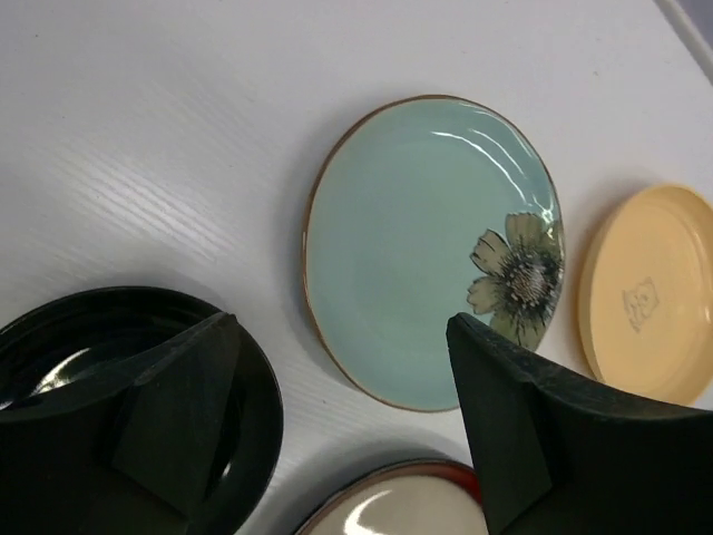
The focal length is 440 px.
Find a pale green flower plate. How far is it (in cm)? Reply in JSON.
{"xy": [431, 225], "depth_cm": 29.4}
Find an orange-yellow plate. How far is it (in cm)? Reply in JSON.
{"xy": [647, 278], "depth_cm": 39.0}
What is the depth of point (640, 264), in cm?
38.5
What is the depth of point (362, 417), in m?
0.277
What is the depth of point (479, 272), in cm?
31.0
